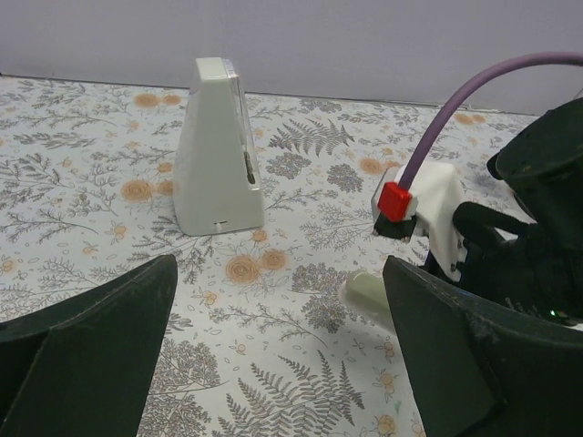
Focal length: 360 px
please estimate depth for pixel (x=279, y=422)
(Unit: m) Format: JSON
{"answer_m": 0.333}
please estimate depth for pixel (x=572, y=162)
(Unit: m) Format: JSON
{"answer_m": 0.150}
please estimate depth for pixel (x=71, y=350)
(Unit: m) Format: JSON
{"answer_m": 0.077}
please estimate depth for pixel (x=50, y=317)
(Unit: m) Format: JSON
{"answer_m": 0.082}
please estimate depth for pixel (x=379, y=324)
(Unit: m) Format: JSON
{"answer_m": 0.352}
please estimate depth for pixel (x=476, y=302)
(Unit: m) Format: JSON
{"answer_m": 0.095}
